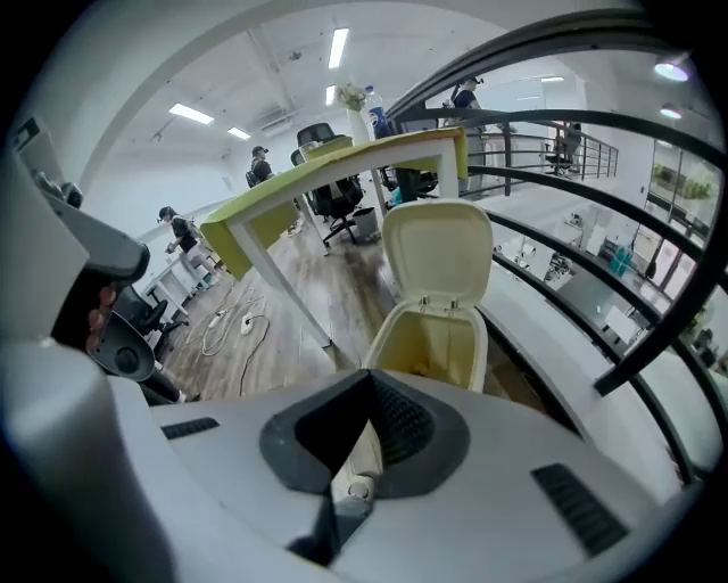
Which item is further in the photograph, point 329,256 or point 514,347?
point 329,256

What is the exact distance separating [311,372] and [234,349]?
0.781 meters

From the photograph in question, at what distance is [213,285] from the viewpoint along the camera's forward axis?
249.6 cm

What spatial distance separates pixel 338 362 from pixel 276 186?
75.6 cm

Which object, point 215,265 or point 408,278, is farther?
point 215,265

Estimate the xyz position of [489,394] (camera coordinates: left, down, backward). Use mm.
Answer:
(-433, 384, -477)

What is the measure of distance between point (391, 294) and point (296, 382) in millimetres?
720

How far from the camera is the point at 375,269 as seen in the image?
51.23 inches

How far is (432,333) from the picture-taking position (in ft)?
1.494

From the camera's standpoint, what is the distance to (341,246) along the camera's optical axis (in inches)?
71.79

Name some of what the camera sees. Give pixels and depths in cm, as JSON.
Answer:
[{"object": "open bin", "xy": [438, 342], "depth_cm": 47.1}]

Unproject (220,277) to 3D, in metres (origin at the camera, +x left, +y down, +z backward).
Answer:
(2.868, -0.187, -2.707)

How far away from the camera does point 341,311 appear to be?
1056 millimetres

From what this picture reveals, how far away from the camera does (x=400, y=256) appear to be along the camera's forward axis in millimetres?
335

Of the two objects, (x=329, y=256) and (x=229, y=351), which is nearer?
(x=229, y=351)

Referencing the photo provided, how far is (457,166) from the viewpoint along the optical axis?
0.465 metres

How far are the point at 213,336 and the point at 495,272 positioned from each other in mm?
2268

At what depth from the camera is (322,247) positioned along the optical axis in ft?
5.686
